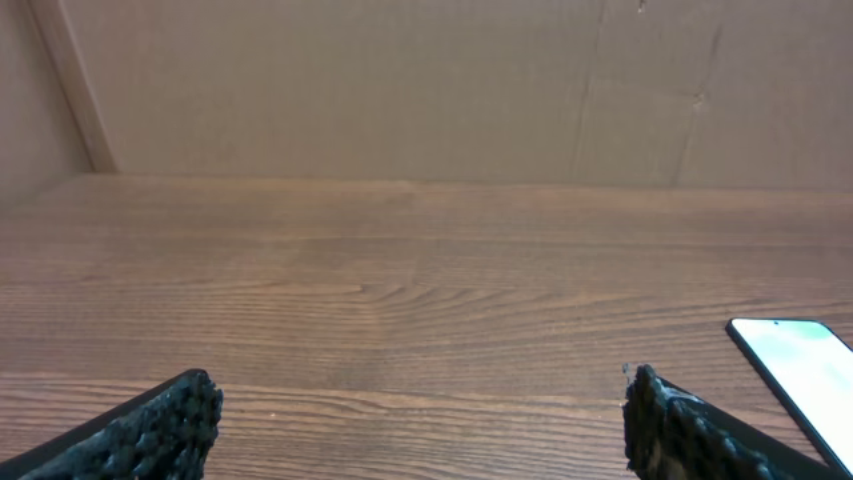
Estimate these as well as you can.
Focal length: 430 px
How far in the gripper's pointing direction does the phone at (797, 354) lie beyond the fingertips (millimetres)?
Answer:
182 millimetres
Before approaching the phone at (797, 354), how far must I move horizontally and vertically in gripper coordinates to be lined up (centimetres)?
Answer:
27.9 centimetres to the right and 14.6 centimetres down
